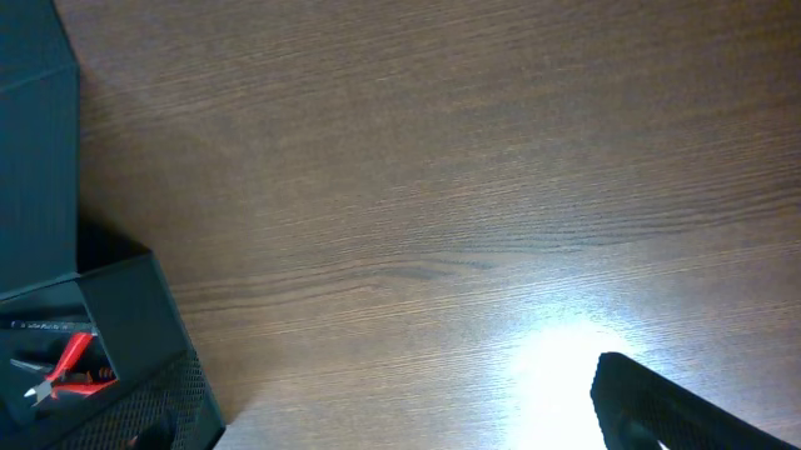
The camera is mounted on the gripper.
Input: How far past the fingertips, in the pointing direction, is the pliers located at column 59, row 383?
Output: 18.9 centimeters
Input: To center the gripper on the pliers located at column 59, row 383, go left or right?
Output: left
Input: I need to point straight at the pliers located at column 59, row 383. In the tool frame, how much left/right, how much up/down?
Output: 29.8 centimeters to the left; 20.3 centimeters down
